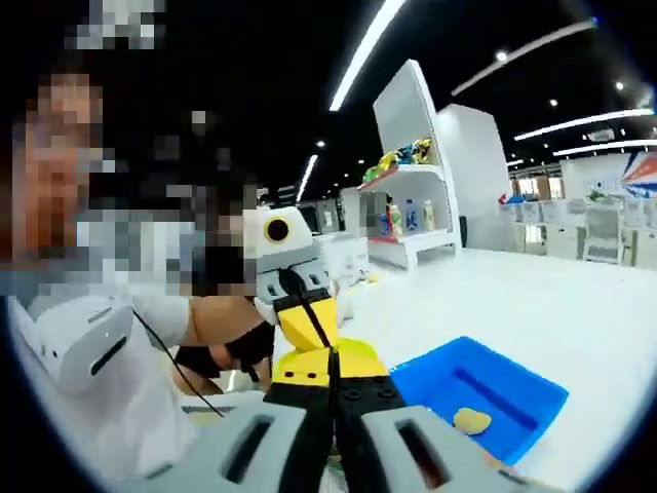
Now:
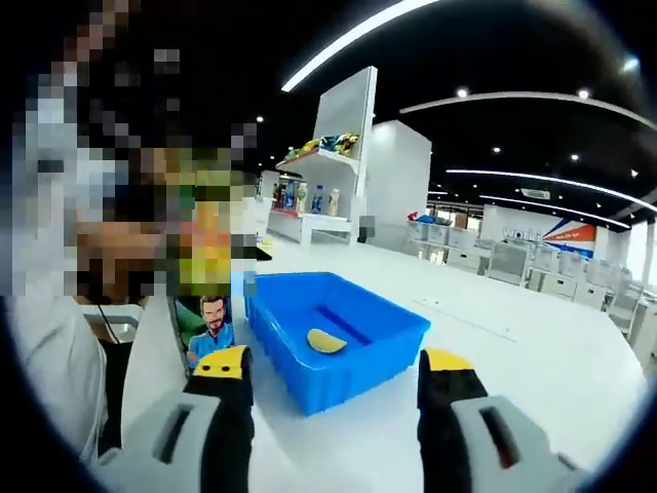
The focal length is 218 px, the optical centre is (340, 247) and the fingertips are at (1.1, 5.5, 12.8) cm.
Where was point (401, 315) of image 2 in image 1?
[542, 388]
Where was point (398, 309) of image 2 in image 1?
[538, 380]
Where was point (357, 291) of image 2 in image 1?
[494, 357]
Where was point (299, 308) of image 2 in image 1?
[439, 381]
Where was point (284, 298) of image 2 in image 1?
[424, 378]
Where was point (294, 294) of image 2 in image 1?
[432, 370]
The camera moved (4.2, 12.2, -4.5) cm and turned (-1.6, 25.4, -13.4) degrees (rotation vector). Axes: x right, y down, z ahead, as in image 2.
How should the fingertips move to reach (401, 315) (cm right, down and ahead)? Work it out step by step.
Match in image 1: (542, 388)
Lens distortion: too large to triangulate
Estimated depth ≈ 26.1 cm
Right of the camera ≈ 7.8 cm
Down from the camera ≈ 8.8 cm
Offset = (right, down, depth) - fingertips = (7.8, 8.8, 26.1) - (1.1, 5.5, 12.8) = (6.7, 3.3, 13.3) cm
If I closed now, would that point be between the fingertips? no
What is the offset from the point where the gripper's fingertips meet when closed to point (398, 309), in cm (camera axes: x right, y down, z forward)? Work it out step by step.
Match in image 1: (538, 380)
Lens distortion: too large to triangulate
Estimated depth ≈ 26.8 cm
Right of the camera ≈ 7.5 cm
Down from the camera ≈ 8.1 cm
Offset = (right, down, depth) - fingertips = (7.5, 8.1, 26.8) - (1.1, 5.5, 12.8) = (6.4, 2.6, 14.0) cm
If I closed now, would that point be between the fingertips? no
